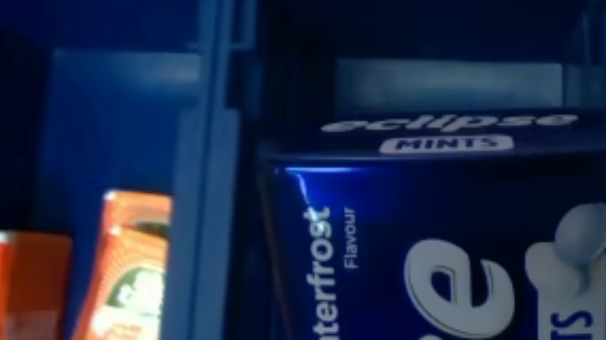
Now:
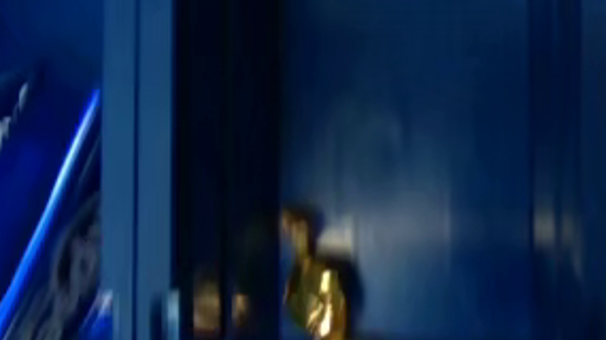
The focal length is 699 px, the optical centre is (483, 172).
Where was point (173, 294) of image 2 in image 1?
moved
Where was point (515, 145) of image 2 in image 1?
out of view
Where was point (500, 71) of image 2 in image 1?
out of view
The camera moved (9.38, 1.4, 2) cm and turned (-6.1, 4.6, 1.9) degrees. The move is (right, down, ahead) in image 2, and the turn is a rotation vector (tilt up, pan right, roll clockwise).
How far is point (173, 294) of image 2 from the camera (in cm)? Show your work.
Same point in image 1: it moved, so can't triangulate
Depth by eye ≈ 14.5 cm
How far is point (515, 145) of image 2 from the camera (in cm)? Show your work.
Same point in image 1: out of view, so can't triangulate
Depth by eye ≈ 22.9 cm
